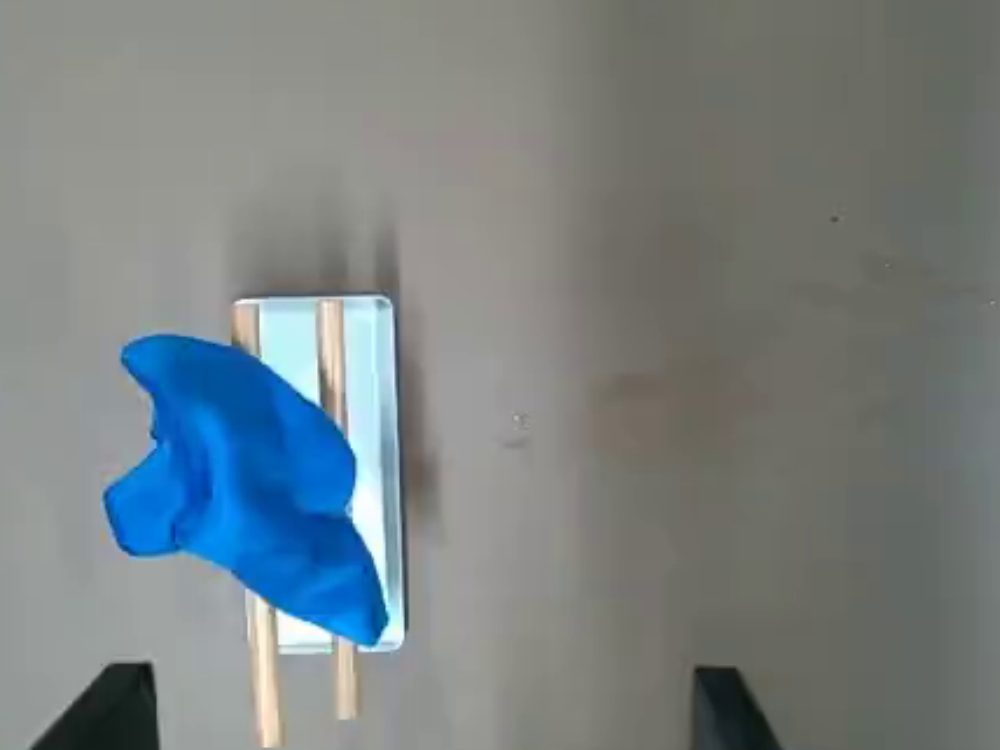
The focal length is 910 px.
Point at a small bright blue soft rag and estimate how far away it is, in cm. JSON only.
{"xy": [244, 484], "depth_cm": 43.0}
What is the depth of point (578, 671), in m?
0.63
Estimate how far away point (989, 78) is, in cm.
58.4
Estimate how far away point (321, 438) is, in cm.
46.6
